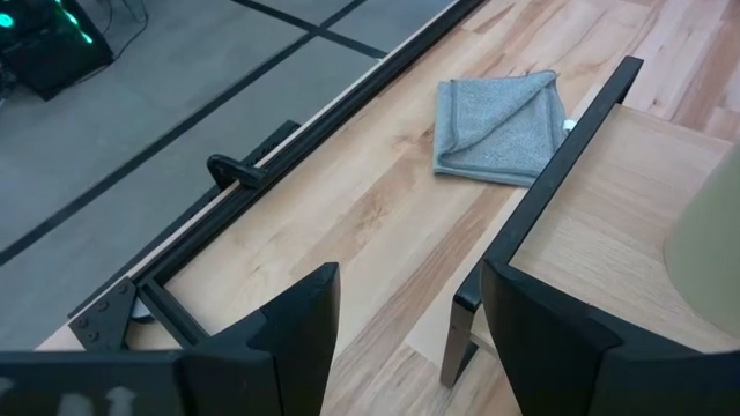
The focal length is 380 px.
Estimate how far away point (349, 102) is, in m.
0.496
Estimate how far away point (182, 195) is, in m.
1.562
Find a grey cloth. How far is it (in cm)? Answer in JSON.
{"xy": [500, 134], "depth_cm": 43.7}
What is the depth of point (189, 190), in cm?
157.9
